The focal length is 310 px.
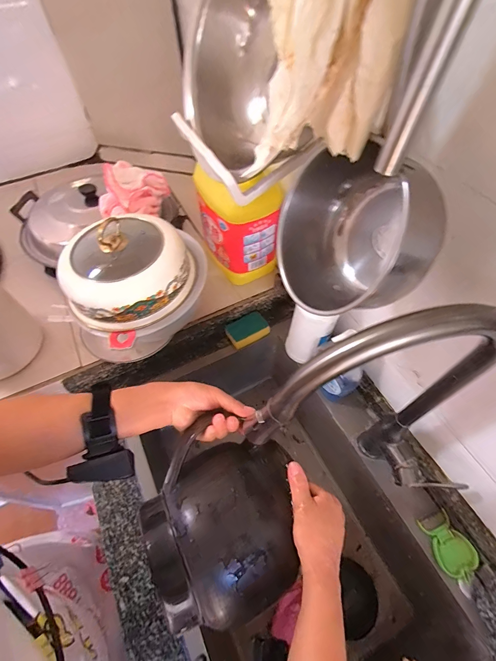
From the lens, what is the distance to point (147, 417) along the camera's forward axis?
0.385 m

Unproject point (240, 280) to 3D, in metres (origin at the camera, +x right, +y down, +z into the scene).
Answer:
(-0.019, -0.119, 0.742)

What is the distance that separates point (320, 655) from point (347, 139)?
0.459m

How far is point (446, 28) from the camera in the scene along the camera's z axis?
170 millimetres

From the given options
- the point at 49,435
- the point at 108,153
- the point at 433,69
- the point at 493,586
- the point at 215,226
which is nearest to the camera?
the point at 433,69

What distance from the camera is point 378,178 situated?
1.066 ft

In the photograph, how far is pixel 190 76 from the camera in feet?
1.506

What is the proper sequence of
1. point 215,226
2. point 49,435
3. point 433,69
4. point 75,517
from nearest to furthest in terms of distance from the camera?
point 433,69, point 49,435, point 215,226, point 75,517

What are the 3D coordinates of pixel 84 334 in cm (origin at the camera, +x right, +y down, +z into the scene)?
(-34.3, 0.8, 65.7)

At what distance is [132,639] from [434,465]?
53.6 centimetres

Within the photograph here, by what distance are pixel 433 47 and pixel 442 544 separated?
63.6 centimetres

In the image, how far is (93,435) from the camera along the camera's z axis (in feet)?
1.167

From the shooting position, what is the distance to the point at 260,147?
0.919 ft

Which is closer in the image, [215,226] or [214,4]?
[214,4]

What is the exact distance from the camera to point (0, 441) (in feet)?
1.010

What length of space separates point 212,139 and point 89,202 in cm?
47.3

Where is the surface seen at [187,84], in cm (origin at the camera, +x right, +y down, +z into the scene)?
(-9.0, -36.5, 46.5)

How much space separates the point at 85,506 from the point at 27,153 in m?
1.377

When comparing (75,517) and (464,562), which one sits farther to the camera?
(75,517)

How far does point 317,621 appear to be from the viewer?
0.301 m

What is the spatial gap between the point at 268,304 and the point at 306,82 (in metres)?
0.535

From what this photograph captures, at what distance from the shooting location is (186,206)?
41.43 inches

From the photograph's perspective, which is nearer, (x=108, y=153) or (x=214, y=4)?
(x=214, y=4)
